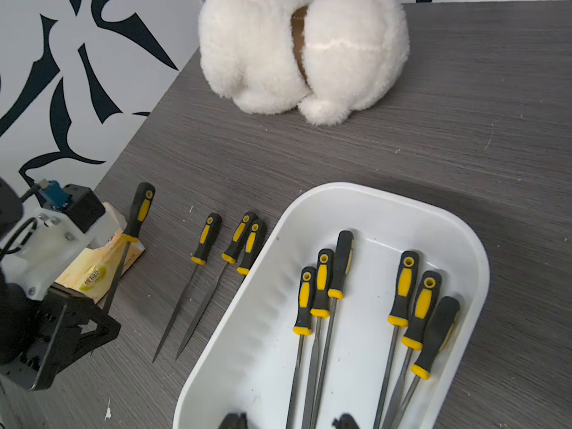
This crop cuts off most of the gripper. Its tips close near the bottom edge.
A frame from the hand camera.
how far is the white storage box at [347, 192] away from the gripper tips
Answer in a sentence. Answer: The fingertips are 20.2 cm from the white storage box at [347, 192].
